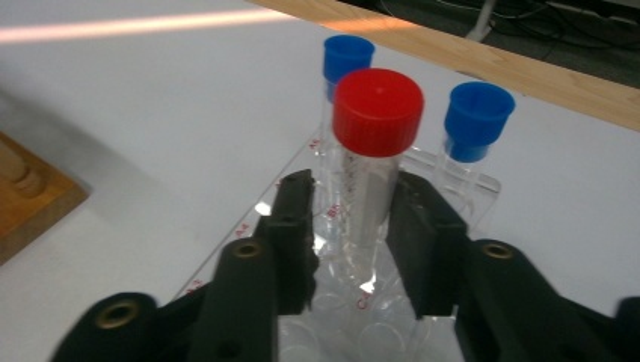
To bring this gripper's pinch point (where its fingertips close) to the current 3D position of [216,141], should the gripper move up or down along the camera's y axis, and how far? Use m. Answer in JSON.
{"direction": "up", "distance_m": 0.036}

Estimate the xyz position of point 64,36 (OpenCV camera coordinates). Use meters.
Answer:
(-0.262, -0.148, 0.335)

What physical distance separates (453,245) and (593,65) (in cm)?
177.0

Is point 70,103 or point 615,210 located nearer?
point 615,210

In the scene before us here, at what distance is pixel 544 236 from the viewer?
19.2 cm

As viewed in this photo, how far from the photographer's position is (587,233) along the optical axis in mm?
193

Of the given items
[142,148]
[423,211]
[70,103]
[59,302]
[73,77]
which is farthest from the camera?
[73,77]

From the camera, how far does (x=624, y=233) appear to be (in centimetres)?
19.2

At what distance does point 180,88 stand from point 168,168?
0.297 ft

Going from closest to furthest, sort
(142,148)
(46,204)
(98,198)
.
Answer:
(46,204) → (98,198) → (142,148)

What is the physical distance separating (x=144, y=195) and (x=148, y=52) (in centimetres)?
17.6

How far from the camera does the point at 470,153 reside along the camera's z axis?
9.4cm

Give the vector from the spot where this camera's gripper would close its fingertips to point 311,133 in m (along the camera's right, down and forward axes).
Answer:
(-0.015, -0.042, 0.133)

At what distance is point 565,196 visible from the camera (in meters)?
0.208

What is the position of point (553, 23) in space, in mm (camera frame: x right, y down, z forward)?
(1114, -750, 1551)

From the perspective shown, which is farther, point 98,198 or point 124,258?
point 98,198

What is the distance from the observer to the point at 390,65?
0.976ft

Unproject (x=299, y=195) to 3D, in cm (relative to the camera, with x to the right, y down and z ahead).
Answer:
(-0.5, 0.4, 8.9)

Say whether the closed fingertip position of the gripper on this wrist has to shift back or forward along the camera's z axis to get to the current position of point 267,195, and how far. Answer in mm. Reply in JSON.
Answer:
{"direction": "forward", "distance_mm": 98}

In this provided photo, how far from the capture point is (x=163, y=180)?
22.0 cm

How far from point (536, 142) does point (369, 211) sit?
0.709ft

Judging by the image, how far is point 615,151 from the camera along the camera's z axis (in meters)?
0.231

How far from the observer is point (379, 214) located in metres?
0.085

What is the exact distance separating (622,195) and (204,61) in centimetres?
33.8

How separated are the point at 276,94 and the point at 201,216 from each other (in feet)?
0.409

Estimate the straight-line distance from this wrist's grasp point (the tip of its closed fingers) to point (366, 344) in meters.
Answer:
0.082

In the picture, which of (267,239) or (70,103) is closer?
(267,239)
